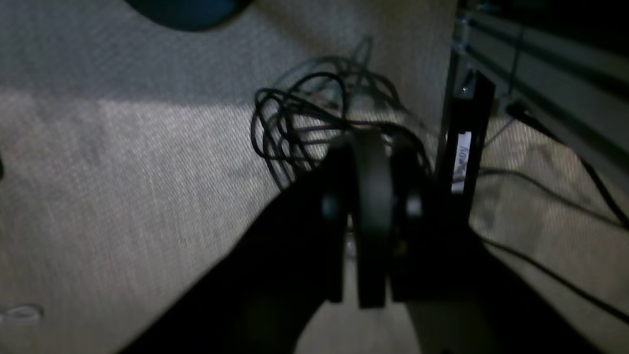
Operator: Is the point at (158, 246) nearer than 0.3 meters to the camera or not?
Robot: No.
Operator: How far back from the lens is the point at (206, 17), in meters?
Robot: 0.491
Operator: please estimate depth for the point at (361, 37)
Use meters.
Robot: 0.468
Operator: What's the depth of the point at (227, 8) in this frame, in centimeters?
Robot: 48.3
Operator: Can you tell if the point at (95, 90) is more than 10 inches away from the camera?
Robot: Yes.
